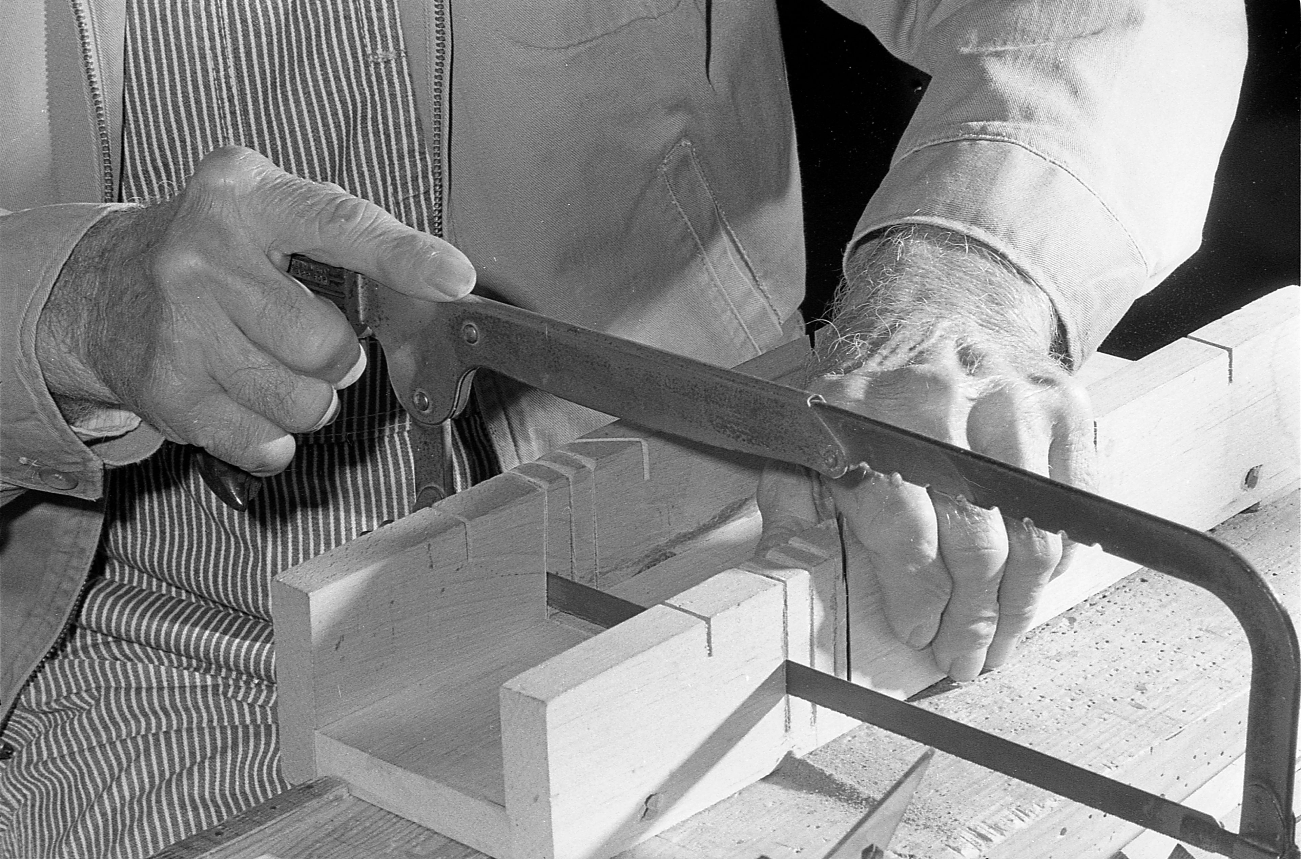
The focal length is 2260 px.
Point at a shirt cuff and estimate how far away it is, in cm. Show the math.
Position in the image: (1020, 227)
Endpoints: (901, 159), (1142, 292)
Size in the image = √((1142 - 901)² + (292 - 159)²) = 275 px
Physical size ≈ 12.0 cm
Distance from the camera = focal length × physical size / size in the image = 2260 × 12.0 / 275 = 98.6 cm
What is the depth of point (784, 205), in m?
1.277
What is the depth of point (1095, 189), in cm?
99.9
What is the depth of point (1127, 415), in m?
0.962
